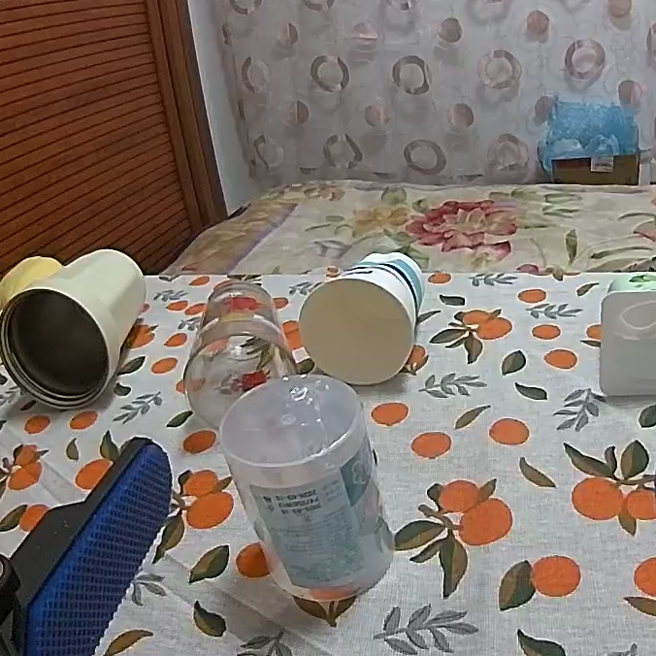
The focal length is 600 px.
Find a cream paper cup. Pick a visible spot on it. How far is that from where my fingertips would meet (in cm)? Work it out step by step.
Where the fingertips would meet: at (418, 445), depth ≈ 12.9 cm
Cream paper cup: at (364, 320), depth ≈ 35.1 cm
Ahead = object depth - fingertip depth = 35.1 - 12.9 = 22.2 cm
Right of the fingertips ≈ -3.0 cm
Down from the fingertips ≈ -1.3 cm
Total distance = √(ahead² + right² + down²) = √(22.2² + (-3.0)² + (-1.3)²) = 22.4 cm
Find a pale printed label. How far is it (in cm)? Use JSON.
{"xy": [311, 500], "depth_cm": 20.0}
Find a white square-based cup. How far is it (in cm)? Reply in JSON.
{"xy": [655, 340], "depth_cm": 31.0}
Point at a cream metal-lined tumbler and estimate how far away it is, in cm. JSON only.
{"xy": [73, 330], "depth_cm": 40.5}
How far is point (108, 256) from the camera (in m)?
0.449
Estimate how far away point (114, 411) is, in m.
0.365
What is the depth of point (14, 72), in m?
0.881
